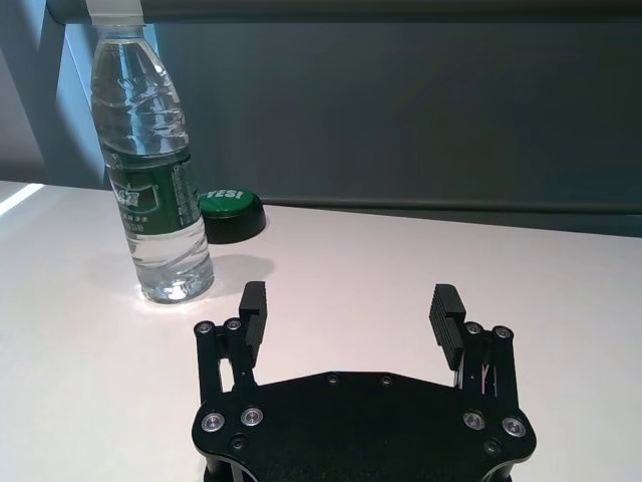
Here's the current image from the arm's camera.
### Exceeds 10cm in width: the bottle? (yes/no)
No

